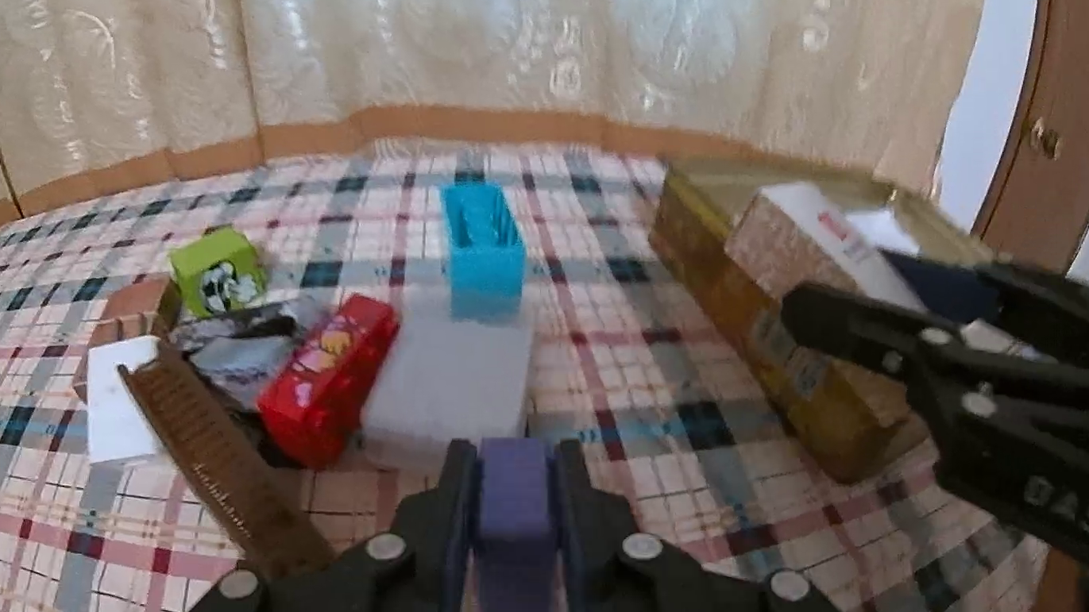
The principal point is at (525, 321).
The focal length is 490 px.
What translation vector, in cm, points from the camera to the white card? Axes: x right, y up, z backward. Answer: -14.5, -2.5, -13.4
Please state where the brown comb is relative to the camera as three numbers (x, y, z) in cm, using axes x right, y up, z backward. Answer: -9.4, -3.9, -12.7
